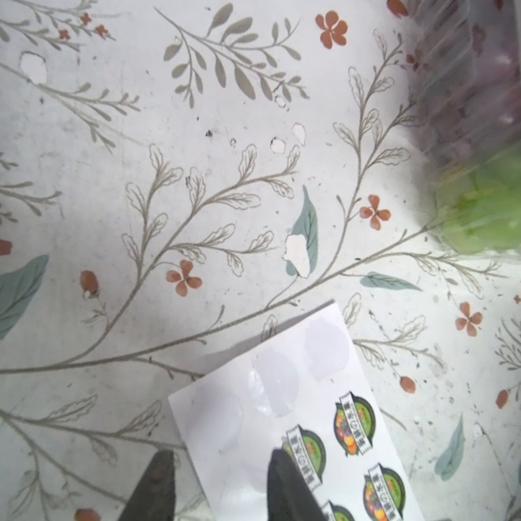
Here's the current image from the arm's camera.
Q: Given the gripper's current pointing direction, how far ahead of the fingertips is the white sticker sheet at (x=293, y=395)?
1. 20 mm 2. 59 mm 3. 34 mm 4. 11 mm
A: 3.
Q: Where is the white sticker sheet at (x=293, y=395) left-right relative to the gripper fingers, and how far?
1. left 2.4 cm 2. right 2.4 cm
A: 2.
